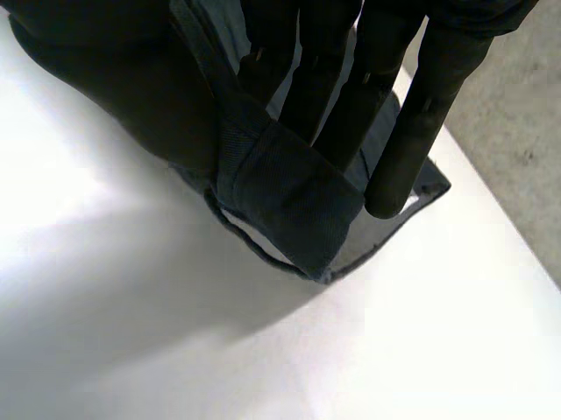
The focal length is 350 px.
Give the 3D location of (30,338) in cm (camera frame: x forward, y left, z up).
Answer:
(13.3, 9.6, -5.1)

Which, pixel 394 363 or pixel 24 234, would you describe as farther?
pixel 394 363

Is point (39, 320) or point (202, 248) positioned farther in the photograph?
point (202, 248)

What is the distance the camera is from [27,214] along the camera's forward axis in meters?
0.151

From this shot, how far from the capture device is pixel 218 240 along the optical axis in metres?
0.196

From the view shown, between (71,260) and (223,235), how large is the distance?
0.077 meters

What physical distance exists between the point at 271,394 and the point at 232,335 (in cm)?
3.5

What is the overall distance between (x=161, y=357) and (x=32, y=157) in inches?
4.41

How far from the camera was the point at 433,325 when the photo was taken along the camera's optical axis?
0.274 m

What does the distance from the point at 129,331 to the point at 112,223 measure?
2.06 inches

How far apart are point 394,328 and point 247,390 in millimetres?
126

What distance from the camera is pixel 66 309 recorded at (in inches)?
5.63

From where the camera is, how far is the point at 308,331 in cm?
20.3

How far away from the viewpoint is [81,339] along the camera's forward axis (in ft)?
0.463

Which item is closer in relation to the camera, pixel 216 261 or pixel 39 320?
pixel 39 320

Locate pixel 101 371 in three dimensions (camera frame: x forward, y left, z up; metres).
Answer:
(0.140, 0.072, -0.067)

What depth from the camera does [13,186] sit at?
15.3 centimetres

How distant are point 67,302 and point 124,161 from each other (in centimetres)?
7.7

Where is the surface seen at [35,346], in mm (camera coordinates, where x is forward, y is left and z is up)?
(133, 94, -54)

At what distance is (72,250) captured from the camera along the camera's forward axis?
154 millimetres

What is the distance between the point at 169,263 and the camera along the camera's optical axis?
17.5 centimetres
